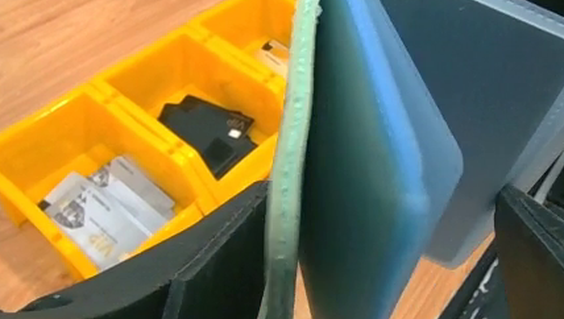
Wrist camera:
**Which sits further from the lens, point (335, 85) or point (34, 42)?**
Point (34, 42)

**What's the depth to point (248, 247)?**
11.5cm

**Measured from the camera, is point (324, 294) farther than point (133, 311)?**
Yes

